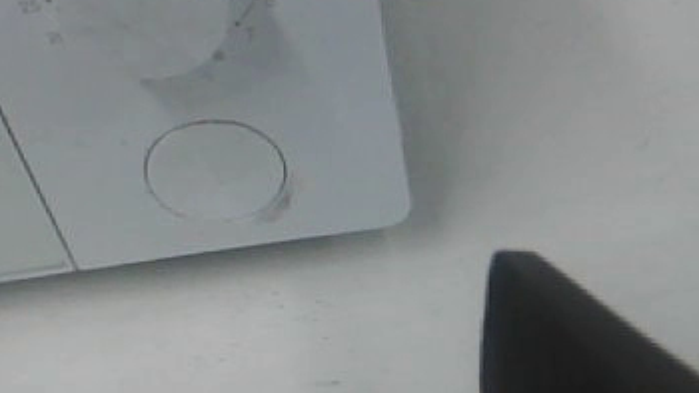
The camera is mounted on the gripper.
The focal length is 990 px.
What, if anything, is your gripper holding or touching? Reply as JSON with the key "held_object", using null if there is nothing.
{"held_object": null}
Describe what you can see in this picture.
A pale grey panel with a round outlined feature and part of a dial with markings sits against a whitish surface, with a dark pointed gripper finger at the lower right.
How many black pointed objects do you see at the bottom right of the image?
One
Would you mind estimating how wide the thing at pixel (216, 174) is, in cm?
~3.6 cm
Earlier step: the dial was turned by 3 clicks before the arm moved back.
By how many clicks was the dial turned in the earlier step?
3 clicks
